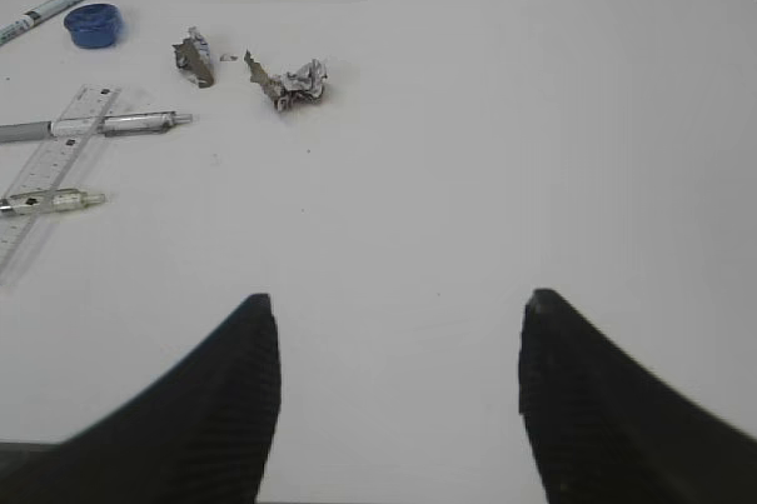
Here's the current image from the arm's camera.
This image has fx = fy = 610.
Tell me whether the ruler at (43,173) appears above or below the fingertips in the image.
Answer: Above.
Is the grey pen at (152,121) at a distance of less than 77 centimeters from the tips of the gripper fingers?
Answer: Yes.
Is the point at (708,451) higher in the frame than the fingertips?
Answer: No.
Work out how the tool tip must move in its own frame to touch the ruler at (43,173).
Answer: 22.8 centimeters left, 9.2 centimeters down, 28.0 centimeters forward.
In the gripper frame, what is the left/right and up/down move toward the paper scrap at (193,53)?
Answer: 14.8 centimeters left, 3.3 centimeters down.
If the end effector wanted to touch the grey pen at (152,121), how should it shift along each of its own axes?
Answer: 16.9 centimeters left, 7.2 centimeters down, 32.4 centimeters forward.
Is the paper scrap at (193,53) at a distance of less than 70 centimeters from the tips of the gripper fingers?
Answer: Yes.
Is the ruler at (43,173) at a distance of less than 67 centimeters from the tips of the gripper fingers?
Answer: Yes.
